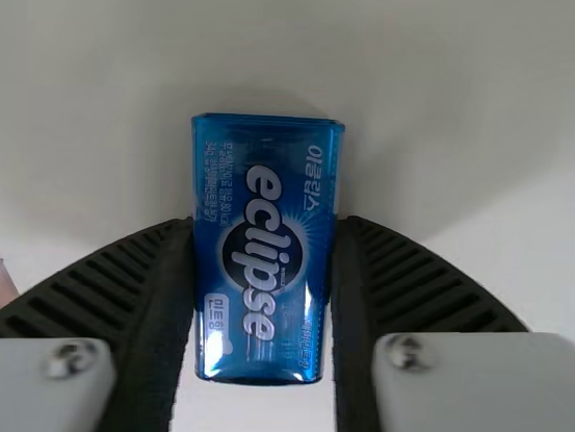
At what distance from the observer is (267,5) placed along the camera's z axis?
0.11 metres

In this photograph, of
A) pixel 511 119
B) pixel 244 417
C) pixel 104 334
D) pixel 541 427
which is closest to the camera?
pixel 541 427

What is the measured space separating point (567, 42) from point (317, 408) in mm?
145

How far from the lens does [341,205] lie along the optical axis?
0.13m

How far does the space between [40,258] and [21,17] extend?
0.242ft

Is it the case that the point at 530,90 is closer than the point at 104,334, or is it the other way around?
the point at 104,334

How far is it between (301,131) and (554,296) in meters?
0.11

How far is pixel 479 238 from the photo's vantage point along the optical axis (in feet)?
0.43

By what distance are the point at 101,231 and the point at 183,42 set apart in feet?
0.21

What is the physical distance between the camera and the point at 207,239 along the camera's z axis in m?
0.10

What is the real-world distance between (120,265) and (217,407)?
85 millimetres

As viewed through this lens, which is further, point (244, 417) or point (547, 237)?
point (244, 417)

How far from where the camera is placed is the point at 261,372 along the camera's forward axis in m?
0.11

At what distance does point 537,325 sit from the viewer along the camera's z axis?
0.14 m

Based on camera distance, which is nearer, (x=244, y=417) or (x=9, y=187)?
(x=9, y=187)

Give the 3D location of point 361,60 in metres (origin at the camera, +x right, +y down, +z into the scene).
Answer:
(0.021, -0.044, 0.115)

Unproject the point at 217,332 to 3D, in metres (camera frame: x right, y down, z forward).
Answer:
(-0.019, 0.031, 0.111)

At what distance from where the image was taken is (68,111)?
121 millimetres

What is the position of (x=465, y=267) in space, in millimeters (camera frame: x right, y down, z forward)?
(59, 17, 134)

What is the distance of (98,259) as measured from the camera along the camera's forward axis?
3.72 inches

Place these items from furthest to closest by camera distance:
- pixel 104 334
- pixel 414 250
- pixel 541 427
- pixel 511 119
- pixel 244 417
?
1. pixel 244 417
2. pixel 511 119
3. pixel 414 250
4. pixel 104 334
5. pixel 541 427

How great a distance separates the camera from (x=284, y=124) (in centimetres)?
9.8
